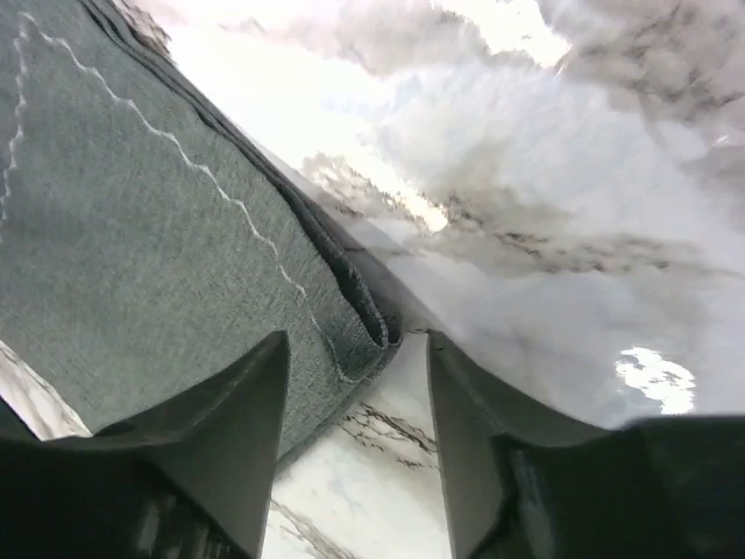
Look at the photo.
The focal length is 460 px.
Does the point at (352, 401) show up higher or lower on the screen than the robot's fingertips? Lower
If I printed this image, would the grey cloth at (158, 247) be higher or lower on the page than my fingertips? Higher
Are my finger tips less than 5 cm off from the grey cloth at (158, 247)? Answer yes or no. No
